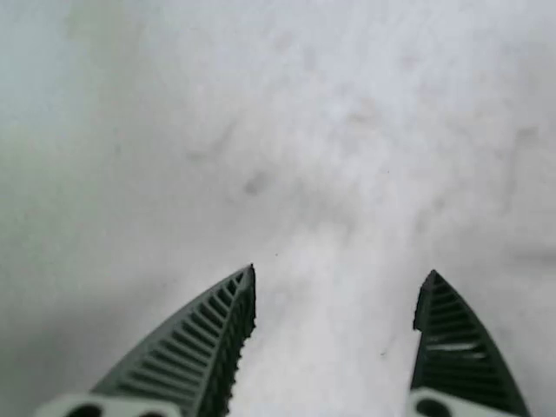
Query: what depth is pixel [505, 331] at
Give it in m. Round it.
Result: 0.15m
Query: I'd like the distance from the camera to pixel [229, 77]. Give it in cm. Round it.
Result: 15cm
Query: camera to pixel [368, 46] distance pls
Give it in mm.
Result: 148mm
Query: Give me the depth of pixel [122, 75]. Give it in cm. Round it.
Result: 15cm
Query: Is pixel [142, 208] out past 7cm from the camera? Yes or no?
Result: Yes
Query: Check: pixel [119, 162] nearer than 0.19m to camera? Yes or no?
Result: Yes
